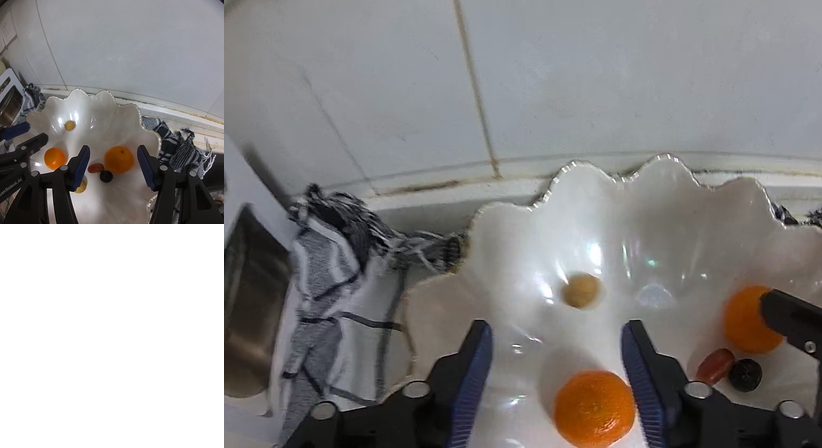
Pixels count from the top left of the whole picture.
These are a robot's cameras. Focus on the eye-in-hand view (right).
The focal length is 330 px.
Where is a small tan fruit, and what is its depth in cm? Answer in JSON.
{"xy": [582, 291], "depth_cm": 21.0}
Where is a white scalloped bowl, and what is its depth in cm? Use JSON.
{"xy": [604, 224], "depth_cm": 21.0}
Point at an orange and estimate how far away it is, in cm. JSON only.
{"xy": [593, 409], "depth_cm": 14.8}
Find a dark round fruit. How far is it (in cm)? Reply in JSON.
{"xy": [746, 374], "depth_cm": 17.0}
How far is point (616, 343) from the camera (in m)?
0.20
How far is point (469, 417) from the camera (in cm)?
8.1
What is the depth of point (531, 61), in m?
0.16
